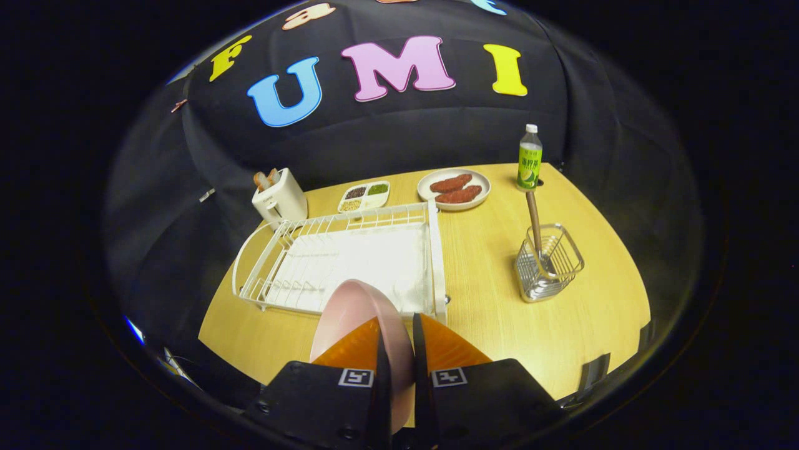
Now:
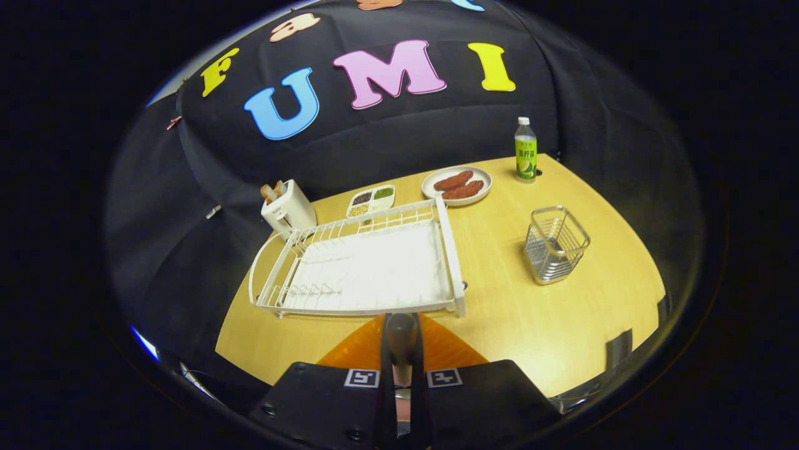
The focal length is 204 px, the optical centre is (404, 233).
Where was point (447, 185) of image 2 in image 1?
[444, 187]
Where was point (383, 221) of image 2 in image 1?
[373, 220]
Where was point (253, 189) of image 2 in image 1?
[248, 174]
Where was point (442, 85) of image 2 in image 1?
[451, 83]
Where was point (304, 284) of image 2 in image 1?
[288, 278]
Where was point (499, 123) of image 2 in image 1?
[505, 128]
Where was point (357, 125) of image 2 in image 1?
[359, 118]
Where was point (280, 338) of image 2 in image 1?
[261, 331]
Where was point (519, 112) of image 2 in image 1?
[528, 118]
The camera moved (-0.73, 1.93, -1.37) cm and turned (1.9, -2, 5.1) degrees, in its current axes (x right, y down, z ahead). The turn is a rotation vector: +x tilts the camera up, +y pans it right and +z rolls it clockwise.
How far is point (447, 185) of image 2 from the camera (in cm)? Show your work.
Match in image 1: (444, 187)
Lens distortion: too large to triangulate
Depth ≈ 53.9 cm
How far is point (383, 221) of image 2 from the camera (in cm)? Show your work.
Match in image 1: (373, 220)
Lens distortion: small
Corrected for the turn = (373, 220) rotated by (-1.9, 2, -5.1) degrees = (380, 229)
Parallax in y = 229 - 221 = 8 px, too small to triangulate
Depth ≈ 51.9 cm
